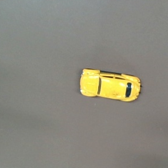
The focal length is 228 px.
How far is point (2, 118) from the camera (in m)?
0.45
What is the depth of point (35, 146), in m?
0.46
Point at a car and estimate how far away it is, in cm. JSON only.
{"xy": [109, 85], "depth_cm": 38.4}
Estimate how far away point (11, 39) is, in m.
0.40
